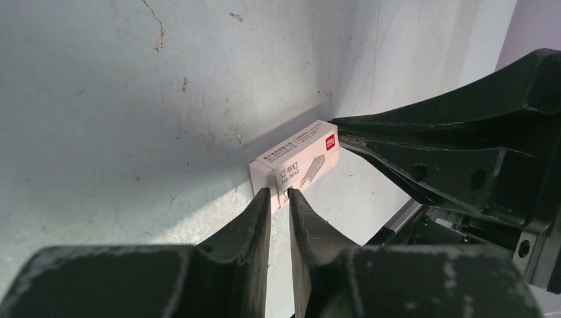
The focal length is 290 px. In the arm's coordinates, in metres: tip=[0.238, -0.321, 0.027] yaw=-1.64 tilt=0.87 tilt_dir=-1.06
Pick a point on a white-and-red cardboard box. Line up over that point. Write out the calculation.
White-and-red cardboard box: pixel (297, 161)
Spot straight below the gripper: (274, 191)
Error right in the image ≈ 0.017 m
Error up in the image ≈ 0.012 m
Image right, in the arm's axes = (cos(yaw), sin(yaw)) = (cos(-1.64), sin(-1.64)) = (-0.069, -0.998)
Image up, in the arm's axes = (-sin(yaw), cos(yaw)) = (0.998, -0.069)
Move = error right × image right + error up × image up = 0.017 × (-0.069, -0.998) + 0.012 × (0.998, -0.069) = (0.011, -0.018) m
Goal = tip + move = (0.238, -0.321) + (0.011, -0.018) = (0.249, -0.339) m
Length of the move = √(0.011² + (-0.018)²) = 0.021 m
Lined up before the move (within 0.02 m)? 0.021 ≥ 0.02, so no
